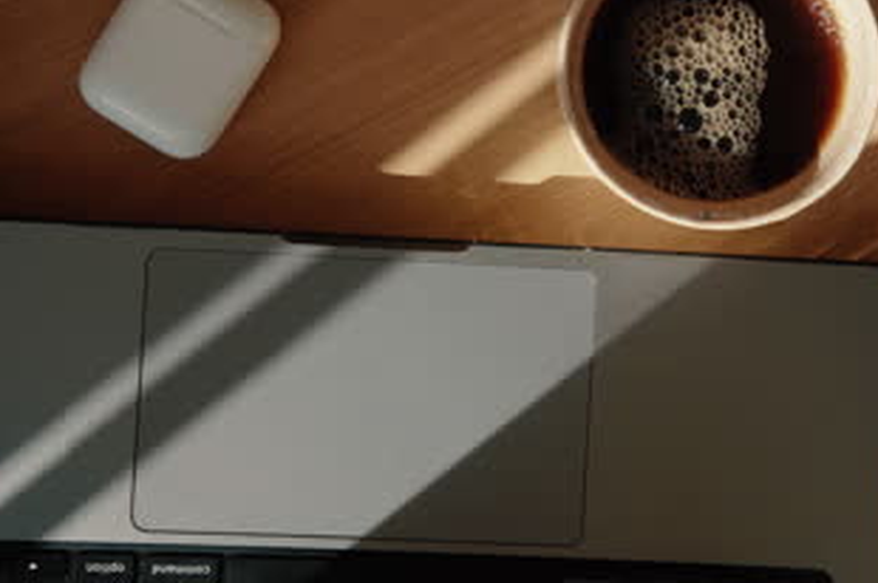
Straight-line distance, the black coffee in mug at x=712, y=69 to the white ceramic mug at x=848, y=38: 44 millimeters.
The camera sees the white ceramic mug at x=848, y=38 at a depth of 520 millimeters.
